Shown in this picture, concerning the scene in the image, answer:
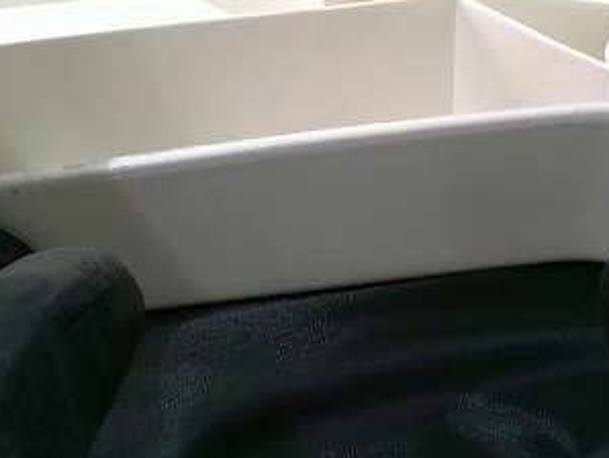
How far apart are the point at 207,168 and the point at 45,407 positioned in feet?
0.198

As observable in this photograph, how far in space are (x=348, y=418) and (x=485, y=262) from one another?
38mm

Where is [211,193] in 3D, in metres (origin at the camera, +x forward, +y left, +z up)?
(0.132, 0.015, 0.006)

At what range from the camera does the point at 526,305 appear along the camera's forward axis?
0.458ft

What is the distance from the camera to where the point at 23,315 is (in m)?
0.075

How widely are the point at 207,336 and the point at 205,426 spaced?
0.053 feet

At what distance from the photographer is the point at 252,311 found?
14.5 cm

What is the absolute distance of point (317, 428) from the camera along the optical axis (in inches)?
5.21

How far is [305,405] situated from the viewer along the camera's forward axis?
0.441 ft

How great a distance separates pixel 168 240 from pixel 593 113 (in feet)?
0.228

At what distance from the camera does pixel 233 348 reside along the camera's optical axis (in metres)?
0.140

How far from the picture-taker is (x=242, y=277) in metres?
0.146

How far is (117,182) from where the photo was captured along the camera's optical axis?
0.414 ft

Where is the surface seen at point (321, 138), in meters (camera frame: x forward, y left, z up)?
(0.131, -0.003, 0.014)

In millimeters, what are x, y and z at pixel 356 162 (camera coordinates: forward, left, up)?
(132, -8, 11)

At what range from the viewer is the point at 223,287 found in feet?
0.481
